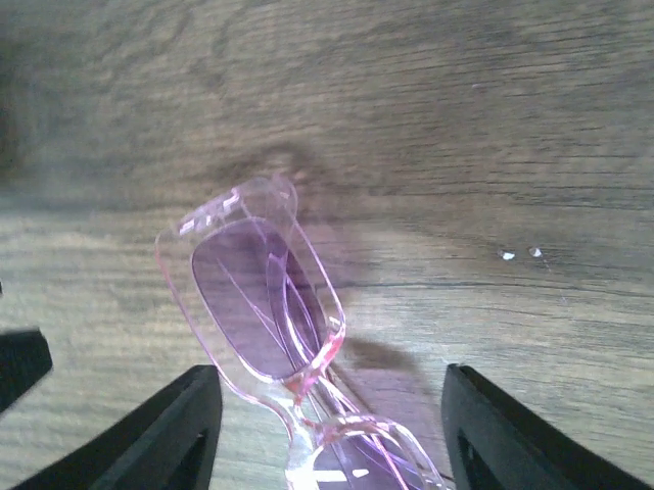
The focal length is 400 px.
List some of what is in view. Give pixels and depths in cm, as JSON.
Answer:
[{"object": "sunglasses", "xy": [261, 296], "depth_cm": 15.0}]

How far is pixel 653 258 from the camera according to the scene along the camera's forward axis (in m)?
0.11

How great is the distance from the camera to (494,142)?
11.9cm

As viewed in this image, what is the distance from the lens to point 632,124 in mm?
108

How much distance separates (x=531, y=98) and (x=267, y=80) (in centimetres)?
8.3

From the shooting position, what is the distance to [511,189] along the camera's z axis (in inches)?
4.72

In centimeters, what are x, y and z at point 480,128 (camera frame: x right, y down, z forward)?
(4.7, -3.5, 11.9)

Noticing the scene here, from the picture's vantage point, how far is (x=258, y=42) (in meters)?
0.13

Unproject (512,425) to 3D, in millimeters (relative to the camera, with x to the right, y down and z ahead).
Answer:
(31, 30, 66)

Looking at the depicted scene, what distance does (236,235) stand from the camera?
0.487 ft

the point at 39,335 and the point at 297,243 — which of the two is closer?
the point at 39,335

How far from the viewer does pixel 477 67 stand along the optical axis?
116 mm

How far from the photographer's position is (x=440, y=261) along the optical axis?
0.426ft

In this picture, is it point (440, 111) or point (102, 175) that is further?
point (102, 175)

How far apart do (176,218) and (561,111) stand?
0.443 ft

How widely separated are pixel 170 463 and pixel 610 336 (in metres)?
0.13

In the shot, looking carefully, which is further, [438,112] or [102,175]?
[102,175]

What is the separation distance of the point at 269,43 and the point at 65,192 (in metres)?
0.11
